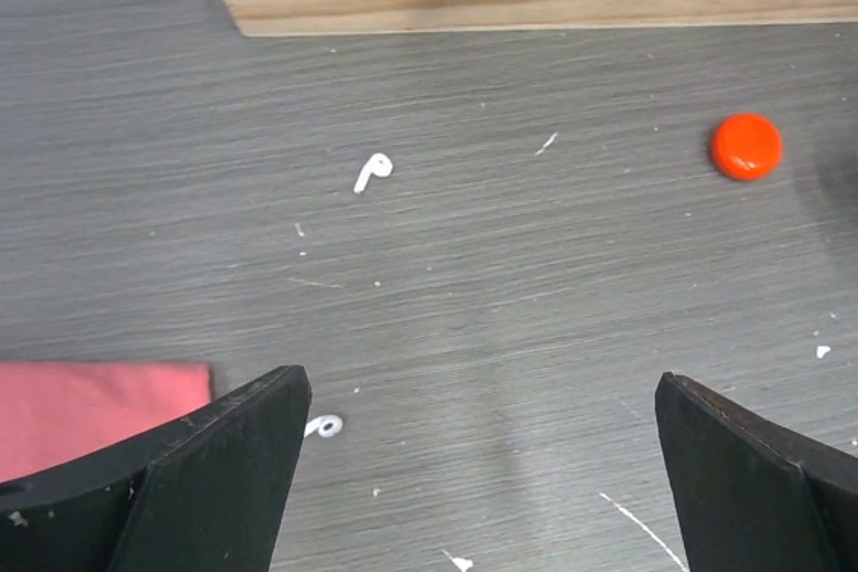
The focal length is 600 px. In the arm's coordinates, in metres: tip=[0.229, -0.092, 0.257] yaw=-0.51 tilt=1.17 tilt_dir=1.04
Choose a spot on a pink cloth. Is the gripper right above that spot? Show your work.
Pink cloth: pixel (66, 411)
Where the gripper would land: (465, 446)
Gap right in the image ≈ -0.234 m
Gap up in the image ≈ 0.015 m
Image right, in the arm's axes = (cos(yaw), sin(yaw)) = (cos(-0.51), sin(-0.51)) = (0.873, -0.488)
Image up, in the arm's axes = (-sin(yaw), cos(yaw)) = (0.488, 0.873)
Move = gap right * image right + gap up * image up = -0.234 * (0.873, -0.488) + 0.015 * (0.488, 0.873) = (-0.197, 0.127) m
Target = tip + move = (0.229, -0.092) + (-0.197, 0.127) = (0.032, 0.035) m
Distance to move = sqrt((-0.197)^2 + 0.127^2) = 0.234 m
Lined up (within 0.02 m)? 0.234 >= 0.02, so no
